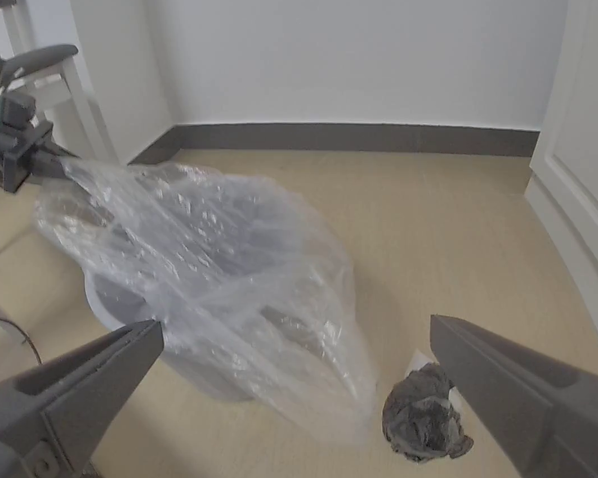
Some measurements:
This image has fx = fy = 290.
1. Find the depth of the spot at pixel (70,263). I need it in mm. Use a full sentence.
The spot at pixel (70,263) lies at roughly 589 millimetres from the camera.
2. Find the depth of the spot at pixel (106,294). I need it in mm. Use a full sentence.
The spot at pixel (106,294) lies at roughly 239 millimetres from the camera.
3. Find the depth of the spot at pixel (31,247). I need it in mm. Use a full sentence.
The spot at pixel (31,247) lies at roughly 633 millimetres from the camera.
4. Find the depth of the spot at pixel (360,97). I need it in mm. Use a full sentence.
The spot at pixel (360,97) lies at roughly 741 millimetres from the camera.
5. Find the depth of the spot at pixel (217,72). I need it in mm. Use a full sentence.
The spot at pixel (217,72) lies at roughly 749 millimetres from the camera.
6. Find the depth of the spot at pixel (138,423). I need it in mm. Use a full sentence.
The spot at pixel (138,423) lies at roughly 365 millimetres from the camera.
